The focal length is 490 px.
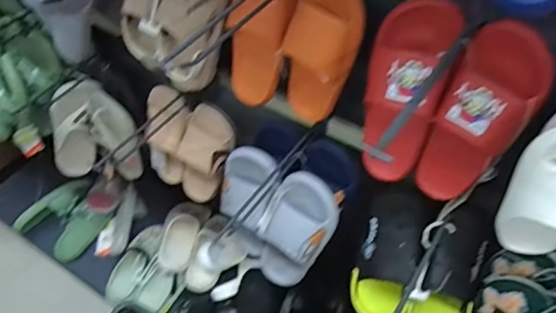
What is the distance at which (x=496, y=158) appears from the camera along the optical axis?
2.287 ft

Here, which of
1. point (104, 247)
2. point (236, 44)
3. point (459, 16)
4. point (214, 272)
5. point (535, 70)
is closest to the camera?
point (535, 70)

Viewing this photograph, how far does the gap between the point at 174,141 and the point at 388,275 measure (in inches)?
21.18

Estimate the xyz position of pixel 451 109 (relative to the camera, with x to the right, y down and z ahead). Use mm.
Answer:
(229, -61, 647)

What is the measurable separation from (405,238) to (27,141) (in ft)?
3.268

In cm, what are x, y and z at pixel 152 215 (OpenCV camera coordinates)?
(-43.6, 20.7, 171.1)

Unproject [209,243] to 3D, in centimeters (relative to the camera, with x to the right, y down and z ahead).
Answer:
(-20.3, 25.5, 144.5)

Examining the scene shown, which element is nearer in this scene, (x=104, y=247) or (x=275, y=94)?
(x=275, y=94)

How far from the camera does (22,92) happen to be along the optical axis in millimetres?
1267

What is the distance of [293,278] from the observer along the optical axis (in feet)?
3.349

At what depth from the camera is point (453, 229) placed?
828 mm

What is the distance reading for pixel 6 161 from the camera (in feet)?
6.046

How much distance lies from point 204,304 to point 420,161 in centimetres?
94.1

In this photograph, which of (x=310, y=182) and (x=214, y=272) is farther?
(x=214, y=272)

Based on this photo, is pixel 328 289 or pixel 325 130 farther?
pixel 328 289

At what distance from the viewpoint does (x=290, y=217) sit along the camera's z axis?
0.905 m

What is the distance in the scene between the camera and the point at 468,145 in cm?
69.1

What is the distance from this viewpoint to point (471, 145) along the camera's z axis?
2.249 ft

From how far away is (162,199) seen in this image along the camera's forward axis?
5.596ft

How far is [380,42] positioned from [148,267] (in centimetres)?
113.3

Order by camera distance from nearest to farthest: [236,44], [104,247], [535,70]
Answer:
[535,70] < [236,44] < [104,247]

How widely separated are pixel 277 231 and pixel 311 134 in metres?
0.195

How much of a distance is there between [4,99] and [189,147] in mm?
474
